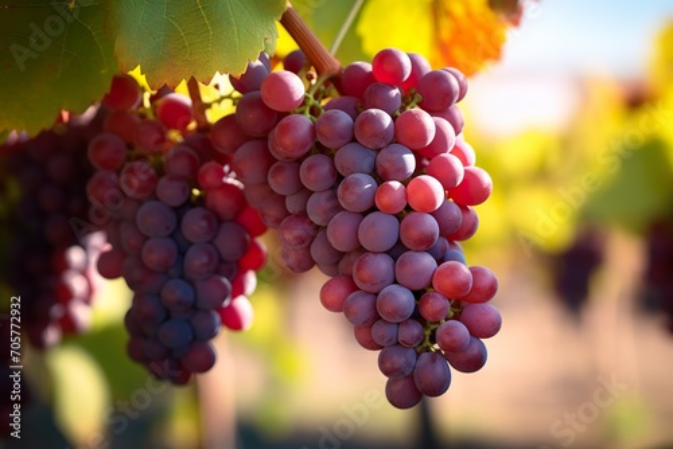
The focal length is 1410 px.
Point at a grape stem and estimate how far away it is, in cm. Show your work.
Position in the image: (197, 104)
Opposite edges: (191, 77), (203, 129)
Size in the image = √((203 − 191)² + (129 − 77)²) = 53 px
Actual size ≈ 2.6 cm
Depth = focal length × actual size / size in the image = 1410 × 2.6 / 53 = 69.2 cm
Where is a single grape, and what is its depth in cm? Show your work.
Position in the image: (281, 90)
Opposite edges: (260, 86), (303, 96)
Size in the image = √((303 − 260)² + (96 − 86)²) = 44 px
Actual size ≈ 1.9 cm
Depth = focal length × actual size / size in the image = 1410 × 1.9 / 44 = 60.9 cm
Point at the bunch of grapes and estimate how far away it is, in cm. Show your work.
Position in the image: (373, 205)
Opposite edges: (295, 54), (465, 371)
Size in the image = √((465 − 295)² + (371 − 54)²) = 360 px
Actual size ≈ 15.4 cm
Depth = focal length × actual size / size in the image = 1410 × 15.4 / 360 = 60.3 cm
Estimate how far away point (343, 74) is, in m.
0.630
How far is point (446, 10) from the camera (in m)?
0.770
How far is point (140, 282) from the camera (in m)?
0.692
